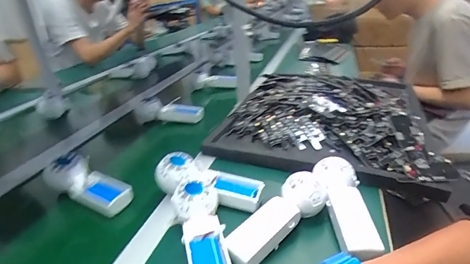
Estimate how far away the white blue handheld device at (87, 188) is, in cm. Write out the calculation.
Edges: (49, 163), (128, 205)
Real size ≈ 15.1 cm
Size in the image = √((128 − 49)² + (205 − 163)²) = 89 px
Focal length ≈ 310 px
Depth = focal length × real size / size in the image = 310 × 15.1 / 89 = 52.6 cm
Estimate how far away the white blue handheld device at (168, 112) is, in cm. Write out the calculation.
Edges: (133, 110), (204, 109)
Real size ≈ 18.8 cm
Size in the image = √((204 − 133)² + (110 − 109)²) = 71 px
Depth = focal length × real size / size in the image = 310 × 18.8 / 71 = 82.1 cm
